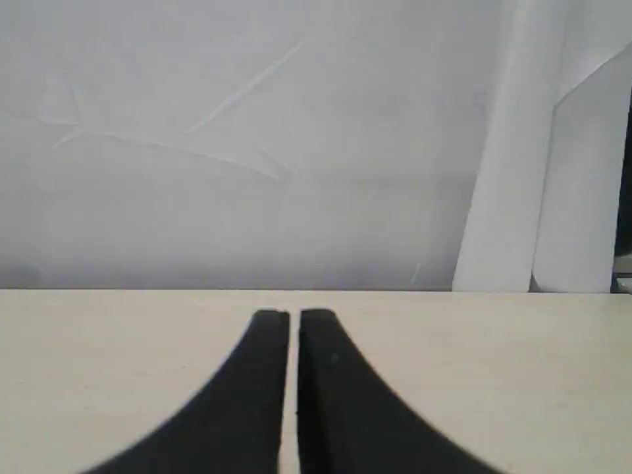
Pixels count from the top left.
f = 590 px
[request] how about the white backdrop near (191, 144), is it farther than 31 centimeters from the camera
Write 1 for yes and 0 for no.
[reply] 1
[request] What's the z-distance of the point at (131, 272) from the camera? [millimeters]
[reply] 734
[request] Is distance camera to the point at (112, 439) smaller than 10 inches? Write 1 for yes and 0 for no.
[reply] 0
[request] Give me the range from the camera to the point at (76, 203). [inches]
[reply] 27.4
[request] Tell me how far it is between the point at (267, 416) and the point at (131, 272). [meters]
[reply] 0.696
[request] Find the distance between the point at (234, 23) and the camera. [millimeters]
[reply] 647
